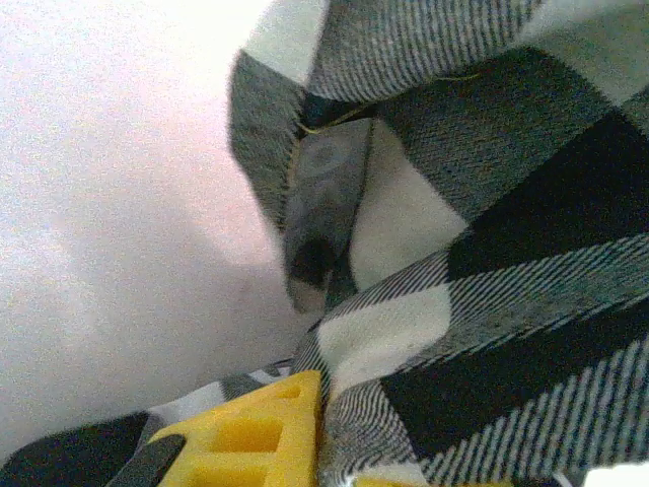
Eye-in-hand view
(1) Does pixel [117, 139] appear deeper in the image than pixel [303, 444]?
Solution: yes
(2) Could you check if pixel [34, 164] is closer to the camera than 320 millimeters?
Solution: yes
(3) Is pixel [251, 195] more than 500 millimeters from where the picture was taken?
Solution: no
(4) Does pixel [203, 345] lie beyond 90 millimeters of the camera?
Solution: yes
(5) What's the camera depth reading for pixel [132, 359] (mm)?
Solution: 159
(6) How much distance separates the camera from pixel [129, 49] (mm)?
Solution: 177
(7) Between pixel [203, 345] and pixel [117, 139], what's the distance (mm)?
Solution: 96
